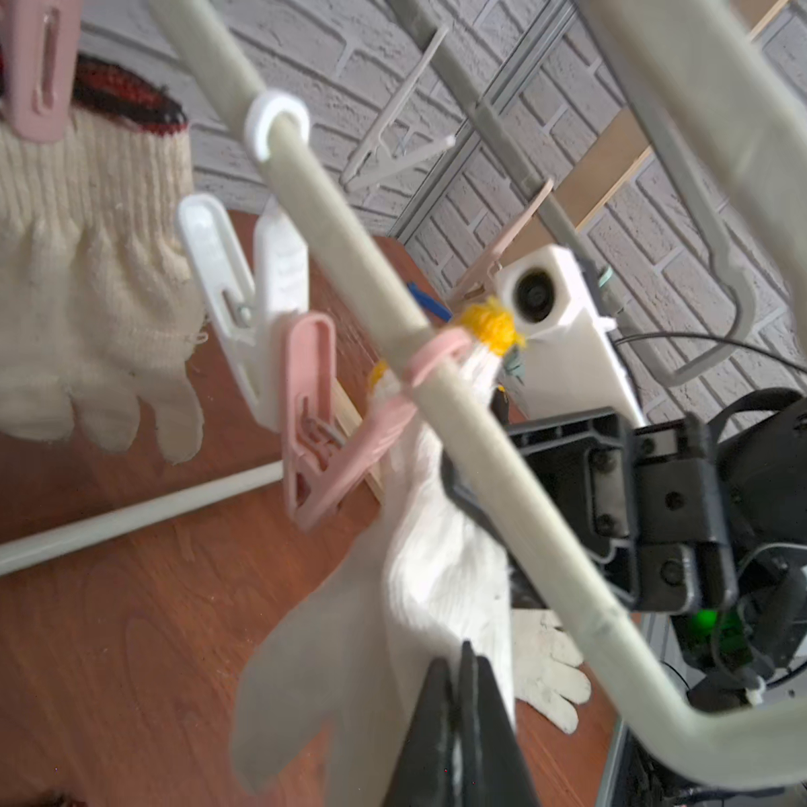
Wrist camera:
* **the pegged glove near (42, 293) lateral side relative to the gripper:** Left.
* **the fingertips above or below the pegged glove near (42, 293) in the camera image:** Below.
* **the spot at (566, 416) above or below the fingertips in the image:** Above.
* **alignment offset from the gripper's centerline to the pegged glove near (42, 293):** Left: 16.8 centimeters; up: 4.8 centimeters.
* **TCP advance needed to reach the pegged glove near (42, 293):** 12.0 centimeters.
